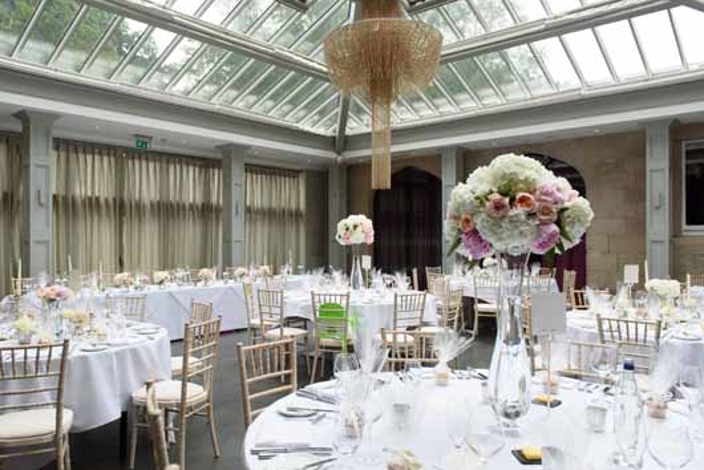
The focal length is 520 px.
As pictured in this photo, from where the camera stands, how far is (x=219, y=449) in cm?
401

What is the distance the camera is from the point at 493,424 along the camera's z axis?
1949 millimetres

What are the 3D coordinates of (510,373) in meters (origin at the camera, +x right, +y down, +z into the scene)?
(0.64, 0.56, 2.13)

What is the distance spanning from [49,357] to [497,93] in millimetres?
9563

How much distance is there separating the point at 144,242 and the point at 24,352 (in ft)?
28.4

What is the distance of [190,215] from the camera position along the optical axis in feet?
40.8

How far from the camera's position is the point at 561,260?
12.4 m

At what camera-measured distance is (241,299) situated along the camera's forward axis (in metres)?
9.23

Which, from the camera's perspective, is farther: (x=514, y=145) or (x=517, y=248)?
(x=514, y=145)

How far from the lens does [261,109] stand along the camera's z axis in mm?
11393

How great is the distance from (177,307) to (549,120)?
7831mm

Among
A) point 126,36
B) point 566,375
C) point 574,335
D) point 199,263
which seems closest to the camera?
point 566,375

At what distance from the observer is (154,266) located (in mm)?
11684

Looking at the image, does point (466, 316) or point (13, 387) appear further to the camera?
point (466, 316)

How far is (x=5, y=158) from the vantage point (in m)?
9.58

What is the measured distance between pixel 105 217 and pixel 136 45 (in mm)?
4064

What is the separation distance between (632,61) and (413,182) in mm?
7215

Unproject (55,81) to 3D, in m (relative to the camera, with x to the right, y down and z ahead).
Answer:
(-4.81, -2.48, 8.38)

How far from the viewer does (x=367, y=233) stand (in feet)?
23.2

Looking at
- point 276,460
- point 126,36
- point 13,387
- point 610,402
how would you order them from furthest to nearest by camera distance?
point 126,36
point 13,387
point 610,402
point 276,460

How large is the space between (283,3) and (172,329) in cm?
541

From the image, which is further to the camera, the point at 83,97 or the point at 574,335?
the point at 83,97

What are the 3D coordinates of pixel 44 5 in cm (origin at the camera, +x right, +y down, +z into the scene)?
(-424, -316, 714)
